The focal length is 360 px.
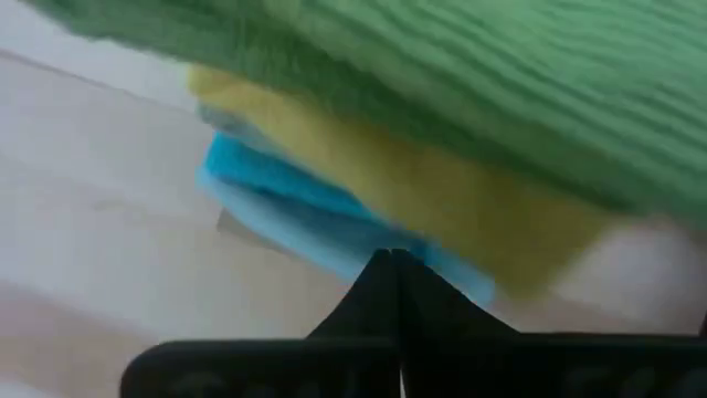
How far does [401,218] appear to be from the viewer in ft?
0.437

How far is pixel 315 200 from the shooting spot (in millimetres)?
144

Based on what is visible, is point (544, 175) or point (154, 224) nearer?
point (544, 175)

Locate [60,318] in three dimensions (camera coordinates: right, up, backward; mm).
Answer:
(-133, -53, -160)

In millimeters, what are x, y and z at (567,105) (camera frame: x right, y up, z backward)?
(84, 37, -140)

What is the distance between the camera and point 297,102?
129mm

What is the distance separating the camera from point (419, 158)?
0.443ft

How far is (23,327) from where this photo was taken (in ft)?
0.524

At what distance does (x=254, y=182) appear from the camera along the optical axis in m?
0.143

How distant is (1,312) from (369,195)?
0.571 feet

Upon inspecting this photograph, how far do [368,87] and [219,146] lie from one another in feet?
0.207

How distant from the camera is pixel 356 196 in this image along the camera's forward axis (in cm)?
13.1

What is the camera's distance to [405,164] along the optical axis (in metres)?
0.134

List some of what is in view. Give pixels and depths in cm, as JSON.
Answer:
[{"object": "blue towel", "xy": [333, 237], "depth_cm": 14.9}]

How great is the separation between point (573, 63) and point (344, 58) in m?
0.094

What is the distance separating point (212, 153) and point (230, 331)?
3.19 inches

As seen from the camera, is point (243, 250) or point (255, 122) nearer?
point (255, 122)
